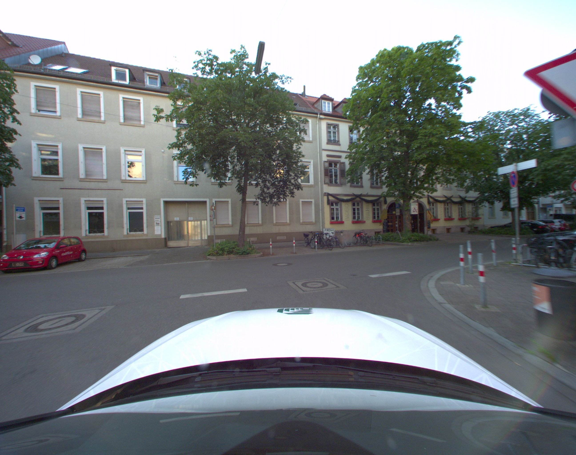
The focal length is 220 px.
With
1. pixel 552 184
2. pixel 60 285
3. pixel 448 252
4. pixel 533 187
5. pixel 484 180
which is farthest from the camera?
pixel 484 180

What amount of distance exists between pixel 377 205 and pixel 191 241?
18088 millimetres

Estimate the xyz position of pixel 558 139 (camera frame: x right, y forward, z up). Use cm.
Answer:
(313, 253, 101)

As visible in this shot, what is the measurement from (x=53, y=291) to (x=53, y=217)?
17021mm

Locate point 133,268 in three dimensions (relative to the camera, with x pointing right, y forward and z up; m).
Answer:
(-6.91, 9.39, -1.83)

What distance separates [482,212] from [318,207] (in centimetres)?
2303

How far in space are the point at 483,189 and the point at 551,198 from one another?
58.1 ft

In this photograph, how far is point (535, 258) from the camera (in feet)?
19.0

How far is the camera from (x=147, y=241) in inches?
631

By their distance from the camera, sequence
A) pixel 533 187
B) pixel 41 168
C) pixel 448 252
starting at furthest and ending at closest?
1. pixel 533 187
2. pixel 41 168
3. pixel 448 252

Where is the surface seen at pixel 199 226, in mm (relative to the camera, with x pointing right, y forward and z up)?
(-7568, 17709, 15)

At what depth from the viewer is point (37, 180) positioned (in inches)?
559

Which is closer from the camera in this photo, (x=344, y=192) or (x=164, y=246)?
(x=164, y=246)

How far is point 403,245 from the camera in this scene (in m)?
15.2

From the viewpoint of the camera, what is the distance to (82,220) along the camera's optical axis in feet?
48.8

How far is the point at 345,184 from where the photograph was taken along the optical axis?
21246 mm

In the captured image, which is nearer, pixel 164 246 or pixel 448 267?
pixel 448 267

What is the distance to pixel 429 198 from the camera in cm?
2478

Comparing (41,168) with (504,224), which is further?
(504,224)

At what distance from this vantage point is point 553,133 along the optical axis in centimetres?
256

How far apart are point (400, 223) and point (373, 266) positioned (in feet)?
60.2

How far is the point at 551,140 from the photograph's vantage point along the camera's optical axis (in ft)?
8.41

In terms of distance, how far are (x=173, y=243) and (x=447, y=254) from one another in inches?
715
